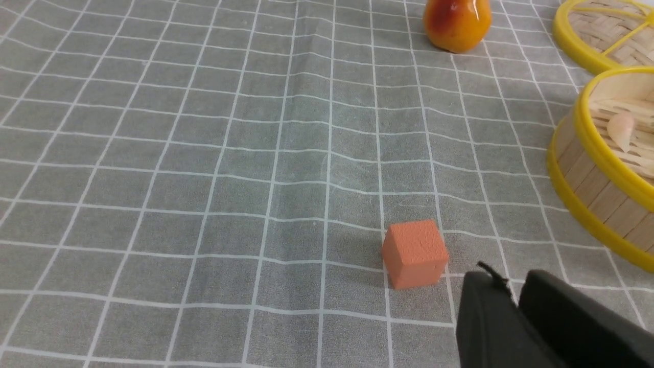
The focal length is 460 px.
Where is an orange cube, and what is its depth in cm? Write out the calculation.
Location: (414, 251)
Opposite edges: (411, 222), (419, 286)
Size in pixels = sqrt((419 - 411)^2 + (286 - 222)^2) = 64 px
Actual size: about 4.8 cm
Depth = focal length * actual size / size in pixels = 460 * 4.8 / 64 = 34.5 cm
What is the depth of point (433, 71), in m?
0.530
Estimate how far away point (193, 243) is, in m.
0.349
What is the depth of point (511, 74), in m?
0.546
